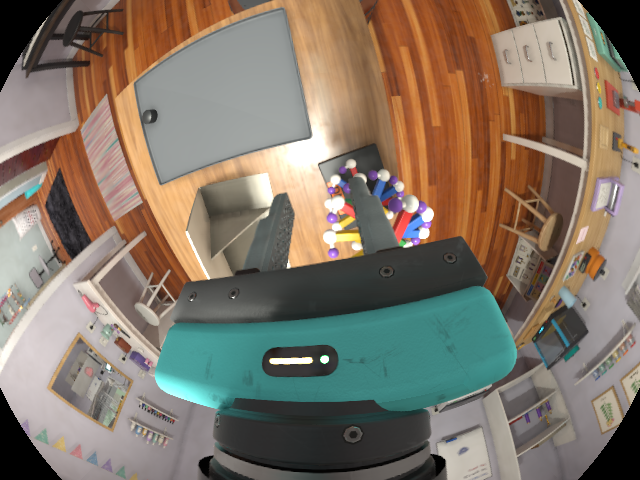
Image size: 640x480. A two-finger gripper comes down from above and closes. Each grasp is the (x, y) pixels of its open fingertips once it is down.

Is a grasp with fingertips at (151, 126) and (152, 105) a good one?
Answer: Yes

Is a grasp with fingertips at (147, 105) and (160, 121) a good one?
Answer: Yes

